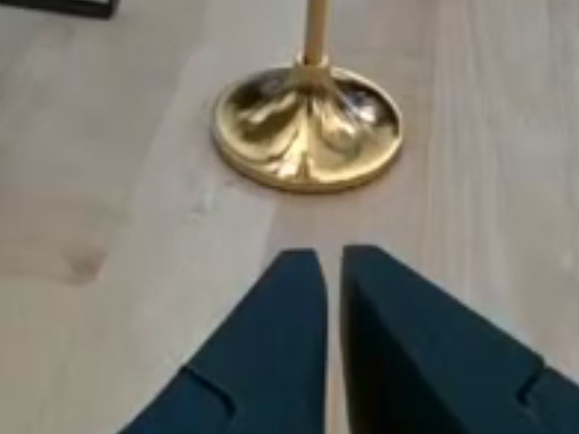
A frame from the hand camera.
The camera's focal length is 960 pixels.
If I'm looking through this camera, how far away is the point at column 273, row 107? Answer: 328 millimetres
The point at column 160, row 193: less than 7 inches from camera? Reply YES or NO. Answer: NO
